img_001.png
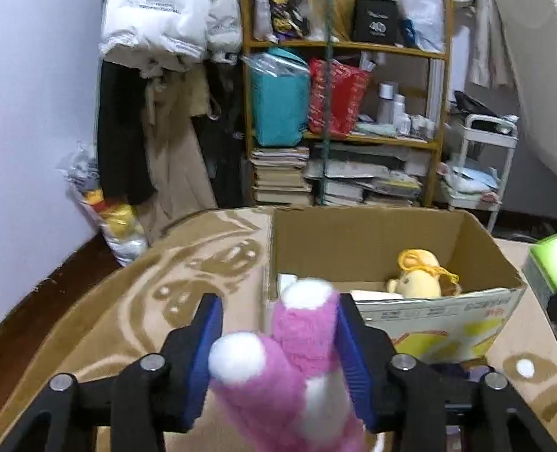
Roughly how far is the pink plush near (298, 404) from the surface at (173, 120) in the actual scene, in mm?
1037 mm.

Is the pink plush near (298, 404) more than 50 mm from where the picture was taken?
Yes.

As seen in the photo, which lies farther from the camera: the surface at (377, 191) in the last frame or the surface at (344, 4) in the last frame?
The surface at (377, 191) in the last frame.

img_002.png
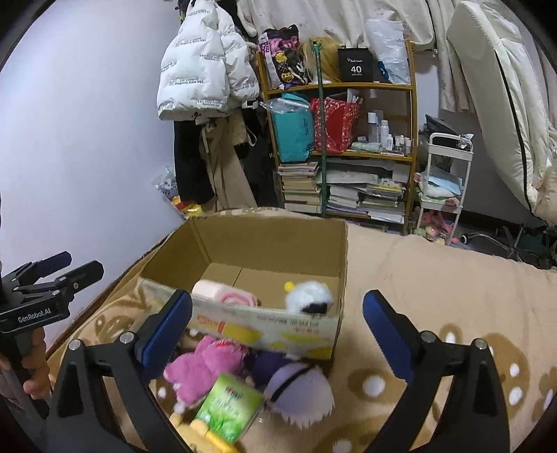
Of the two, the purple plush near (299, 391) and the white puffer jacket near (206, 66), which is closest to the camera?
The purple plush.

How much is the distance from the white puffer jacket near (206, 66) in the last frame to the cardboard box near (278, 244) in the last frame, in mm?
764 mm.

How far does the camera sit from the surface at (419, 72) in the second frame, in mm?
689 mm.

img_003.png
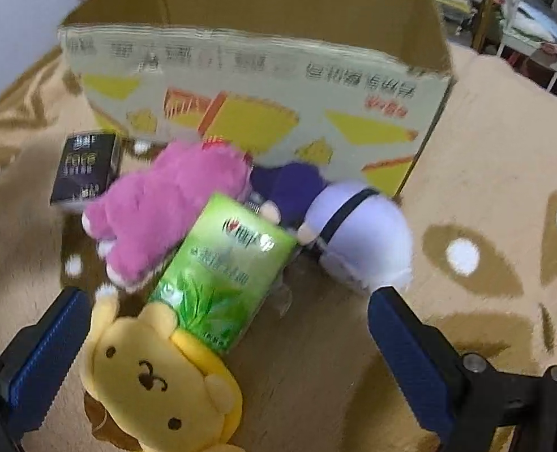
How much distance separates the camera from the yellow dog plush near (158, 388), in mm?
147 mm.

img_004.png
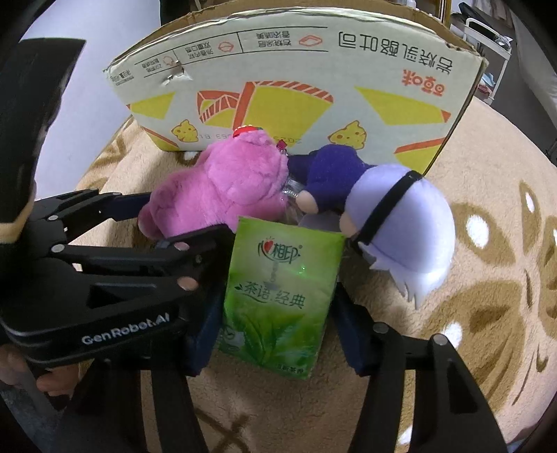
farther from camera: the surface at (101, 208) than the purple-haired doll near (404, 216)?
Yes.

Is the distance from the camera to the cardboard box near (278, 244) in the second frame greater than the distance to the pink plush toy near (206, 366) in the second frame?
Yes.

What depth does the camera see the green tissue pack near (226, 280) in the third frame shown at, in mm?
176 mm.

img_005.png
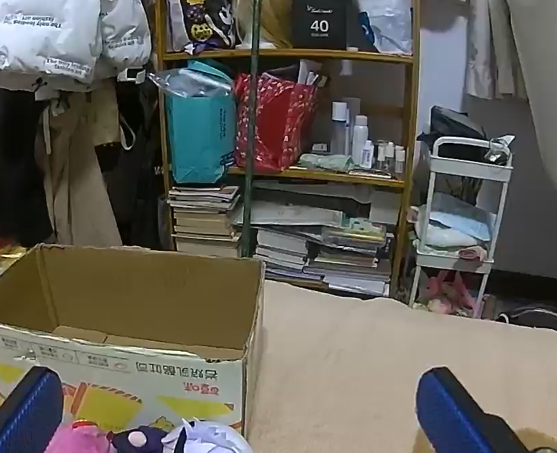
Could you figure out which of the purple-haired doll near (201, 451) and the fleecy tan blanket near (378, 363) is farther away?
The fleecy tan blanket.

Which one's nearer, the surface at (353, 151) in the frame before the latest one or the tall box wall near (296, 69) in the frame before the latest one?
The tall box wall near (296, 69) in the frame before the latest one.

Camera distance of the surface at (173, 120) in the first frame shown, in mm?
981 mm.

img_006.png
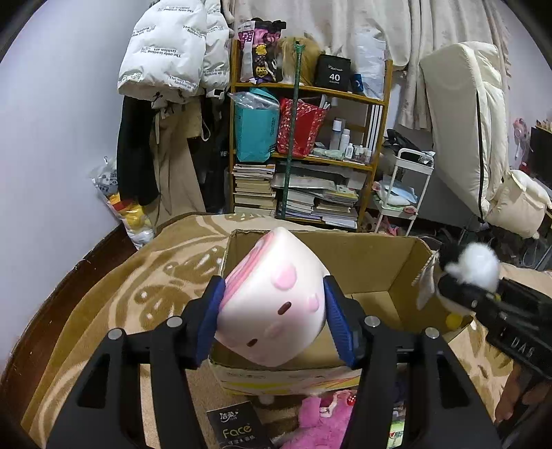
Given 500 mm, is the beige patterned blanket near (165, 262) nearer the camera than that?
Yes.

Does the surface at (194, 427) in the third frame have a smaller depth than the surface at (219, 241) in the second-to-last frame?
Yes.

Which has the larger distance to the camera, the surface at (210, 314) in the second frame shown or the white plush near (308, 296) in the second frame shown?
The white plush near (308, 296) in the second frame shown.

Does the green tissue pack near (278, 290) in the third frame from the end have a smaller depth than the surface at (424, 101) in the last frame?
Yes.

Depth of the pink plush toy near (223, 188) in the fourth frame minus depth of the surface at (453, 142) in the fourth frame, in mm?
-30 mm.

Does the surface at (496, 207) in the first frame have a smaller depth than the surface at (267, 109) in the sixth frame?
No.

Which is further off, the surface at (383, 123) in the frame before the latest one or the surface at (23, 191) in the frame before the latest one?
The surface at (383, 123) in the frame before the latest one.

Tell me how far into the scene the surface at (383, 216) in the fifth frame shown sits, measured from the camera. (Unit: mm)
1178 mm.

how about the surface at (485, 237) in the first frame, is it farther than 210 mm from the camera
Yes.

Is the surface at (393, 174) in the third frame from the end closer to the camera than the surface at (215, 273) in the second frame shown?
Yes.

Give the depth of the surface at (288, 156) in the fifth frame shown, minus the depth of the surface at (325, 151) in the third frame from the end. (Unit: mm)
1009 mm.

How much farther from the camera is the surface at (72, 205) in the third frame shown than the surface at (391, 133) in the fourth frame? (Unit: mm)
112 mm.

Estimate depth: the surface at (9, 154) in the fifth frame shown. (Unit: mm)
957 mm.

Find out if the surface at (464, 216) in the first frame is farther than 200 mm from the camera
Yes.

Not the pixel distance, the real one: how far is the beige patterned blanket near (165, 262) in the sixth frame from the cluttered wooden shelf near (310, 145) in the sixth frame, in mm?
788 mm.

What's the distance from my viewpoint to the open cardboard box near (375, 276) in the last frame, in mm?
272 mm.

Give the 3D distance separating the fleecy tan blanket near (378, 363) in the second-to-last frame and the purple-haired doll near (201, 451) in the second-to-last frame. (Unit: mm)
242 mm.

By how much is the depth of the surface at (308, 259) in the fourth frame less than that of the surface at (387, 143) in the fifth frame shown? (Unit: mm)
1050 mm.

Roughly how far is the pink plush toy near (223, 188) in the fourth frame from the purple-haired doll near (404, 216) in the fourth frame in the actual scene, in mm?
95 mm.

